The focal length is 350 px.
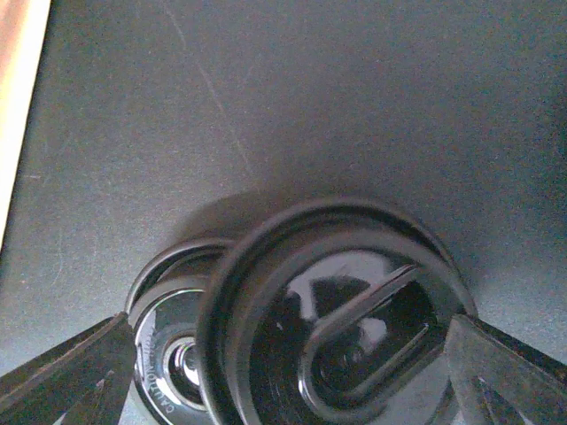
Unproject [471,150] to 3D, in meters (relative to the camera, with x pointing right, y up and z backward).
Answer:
(0.063, 0.021, -0.113)

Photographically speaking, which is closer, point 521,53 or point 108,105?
point 521,53

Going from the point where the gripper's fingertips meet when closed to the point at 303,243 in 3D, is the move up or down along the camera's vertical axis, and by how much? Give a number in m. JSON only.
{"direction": "up", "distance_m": 0.025}

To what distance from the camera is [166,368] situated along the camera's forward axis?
121mm

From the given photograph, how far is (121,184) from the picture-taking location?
0.151 metres

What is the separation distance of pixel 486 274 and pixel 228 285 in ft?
0.287

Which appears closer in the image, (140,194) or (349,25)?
(349,25)

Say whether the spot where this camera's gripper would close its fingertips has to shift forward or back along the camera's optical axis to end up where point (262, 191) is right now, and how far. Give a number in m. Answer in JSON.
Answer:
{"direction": "forward", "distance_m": 0.039}

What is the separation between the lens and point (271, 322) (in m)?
0.096

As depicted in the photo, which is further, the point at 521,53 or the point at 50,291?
the point at 50,291

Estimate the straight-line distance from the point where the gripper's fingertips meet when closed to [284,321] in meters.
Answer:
0.004

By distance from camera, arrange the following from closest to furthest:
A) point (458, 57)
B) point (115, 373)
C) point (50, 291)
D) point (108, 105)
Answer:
point (115, 373), point (458, 57), point (108, 105), point (50, 291)

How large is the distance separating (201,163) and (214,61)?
3.9 centimetres

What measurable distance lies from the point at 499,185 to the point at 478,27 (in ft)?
0.165

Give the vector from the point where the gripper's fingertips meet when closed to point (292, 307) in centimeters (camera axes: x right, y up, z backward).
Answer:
(0.1, 0.7, -0.2)

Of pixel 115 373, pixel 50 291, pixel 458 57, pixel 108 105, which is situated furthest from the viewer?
pixel 50 291

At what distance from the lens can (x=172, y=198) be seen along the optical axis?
14.5cm

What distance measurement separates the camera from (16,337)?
185mm

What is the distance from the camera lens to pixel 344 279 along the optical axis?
0.098m

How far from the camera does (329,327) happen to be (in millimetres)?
97

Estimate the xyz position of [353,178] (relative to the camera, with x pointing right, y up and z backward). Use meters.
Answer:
(0.026, 0.013, -0.124)

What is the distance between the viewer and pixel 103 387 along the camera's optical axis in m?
0.082

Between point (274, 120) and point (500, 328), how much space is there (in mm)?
109

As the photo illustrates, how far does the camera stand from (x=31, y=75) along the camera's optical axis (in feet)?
0.496

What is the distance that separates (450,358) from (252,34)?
12.3 cm

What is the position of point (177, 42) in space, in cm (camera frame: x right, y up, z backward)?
(-4.0, 6.7, -13.4)

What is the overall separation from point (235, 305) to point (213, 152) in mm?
65
